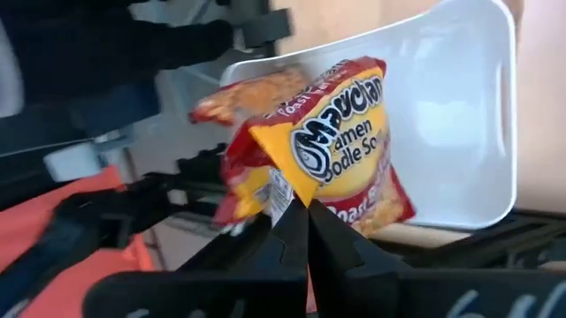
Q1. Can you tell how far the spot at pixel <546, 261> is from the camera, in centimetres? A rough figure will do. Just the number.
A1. 21

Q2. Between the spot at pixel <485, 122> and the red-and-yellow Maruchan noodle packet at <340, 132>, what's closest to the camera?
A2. red-and-yellow Maruchan noodle packet at <340, 132>

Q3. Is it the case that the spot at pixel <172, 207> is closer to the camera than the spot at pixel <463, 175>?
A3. Nope.

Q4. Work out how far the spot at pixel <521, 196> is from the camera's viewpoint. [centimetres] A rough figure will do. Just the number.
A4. 23

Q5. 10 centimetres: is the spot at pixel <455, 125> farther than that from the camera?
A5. Yep.

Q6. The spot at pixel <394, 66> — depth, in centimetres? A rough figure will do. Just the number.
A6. 24

